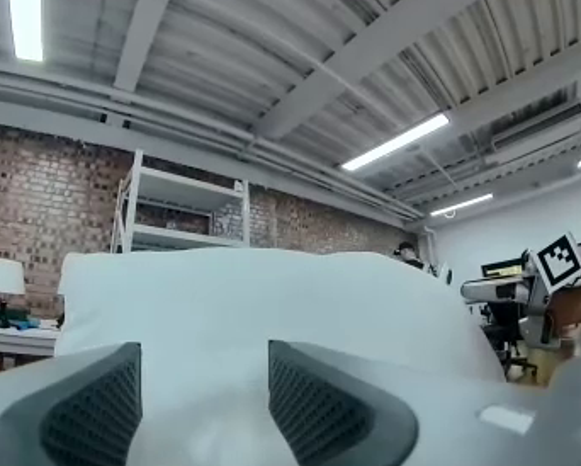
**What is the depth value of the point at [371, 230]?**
About 489.6 cm

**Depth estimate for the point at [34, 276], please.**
About 129.5 cm

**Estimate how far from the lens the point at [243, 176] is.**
About 302.1 cm

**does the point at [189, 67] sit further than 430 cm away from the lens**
No

